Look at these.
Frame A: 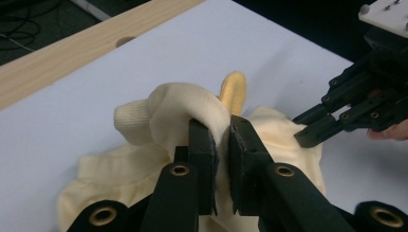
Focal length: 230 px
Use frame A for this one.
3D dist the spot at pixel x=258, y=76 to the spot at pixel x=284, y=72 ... 49 mm
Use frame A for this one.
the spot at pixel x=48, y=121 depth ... 262 mm
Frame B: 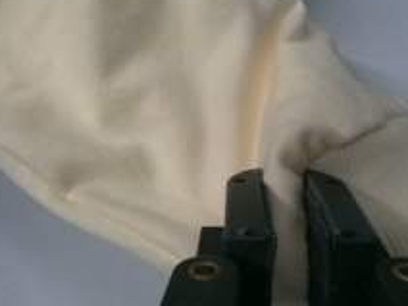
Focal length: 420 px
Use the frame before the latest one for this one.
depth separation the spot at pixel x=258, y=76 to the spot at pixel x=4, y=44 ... 882 mm
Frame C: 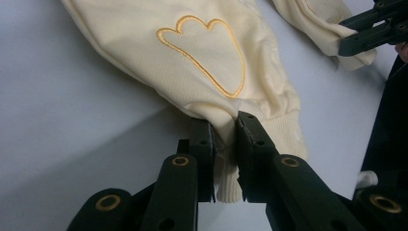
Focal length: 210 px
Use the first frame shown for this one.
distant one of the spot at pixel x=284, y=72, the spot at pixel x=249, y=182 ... the spot at pixel x=284, y=72
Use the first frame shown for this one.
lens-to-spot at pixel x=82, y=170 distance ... 232 mm
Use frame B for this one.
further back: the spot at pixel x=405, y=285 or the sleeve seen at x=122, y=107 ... the sleeve seen at x=122, y=107
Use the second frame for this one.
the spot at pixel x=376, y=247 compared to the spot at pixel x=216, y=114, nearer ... the spot at pixel x=376, y=247
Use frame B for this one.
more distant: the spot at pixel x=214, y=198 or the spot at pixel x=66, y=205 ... the spot at pixel x=66, y=205
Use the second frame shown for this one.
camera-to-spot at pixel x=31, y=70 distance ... 183 mm
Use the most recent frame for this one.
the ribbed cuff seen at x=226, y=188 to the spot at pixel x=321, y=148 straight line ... 140 mm
